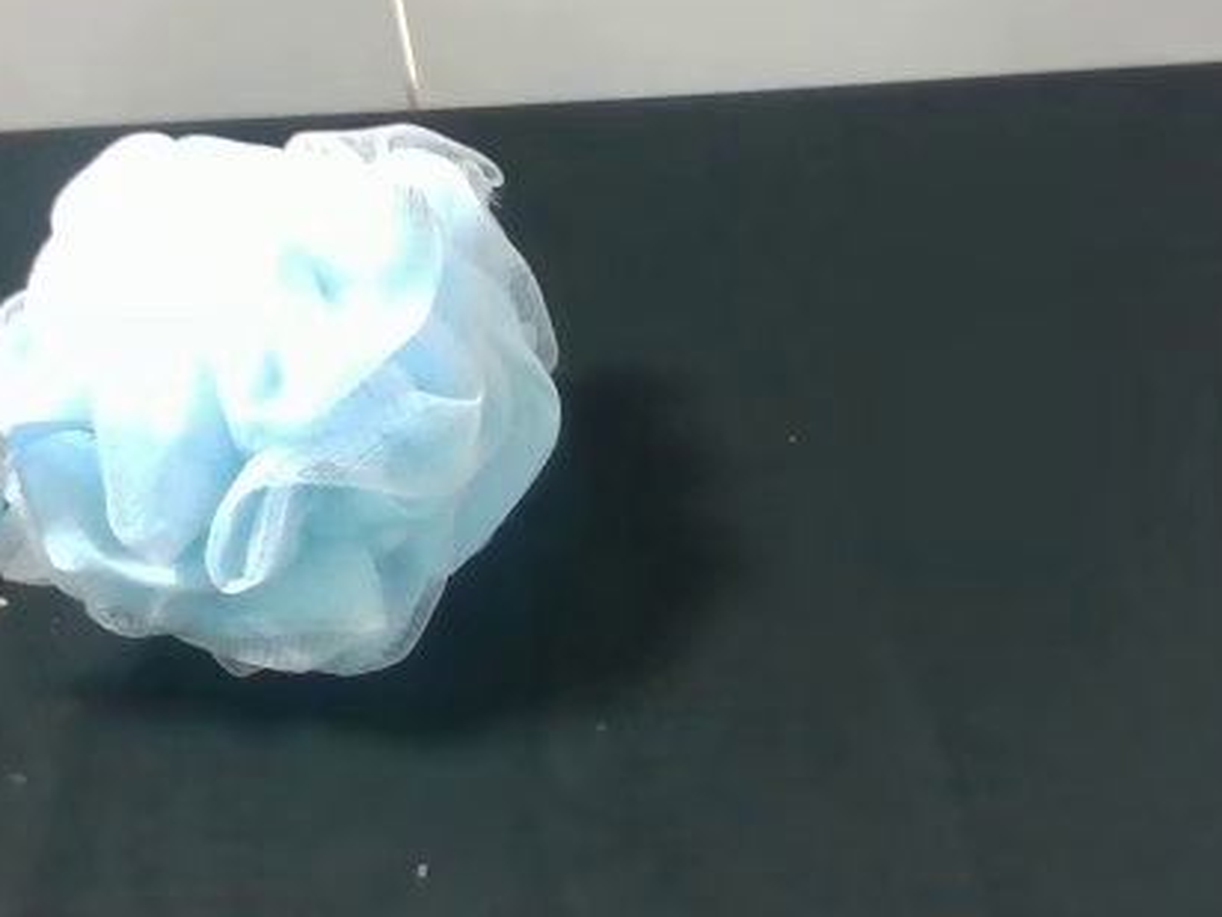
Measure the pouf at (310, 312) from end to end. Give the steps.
Actual size ≈ 15.0 cm
Endpoints: (127, 635), (417, 127)
Size in pixels = √((417 − 127)² + (635 − 127)²) = 585 px
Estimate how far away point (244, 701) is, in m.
0.467
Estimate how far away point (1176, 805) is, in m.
0.436
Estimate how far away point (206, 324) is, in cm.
41.5
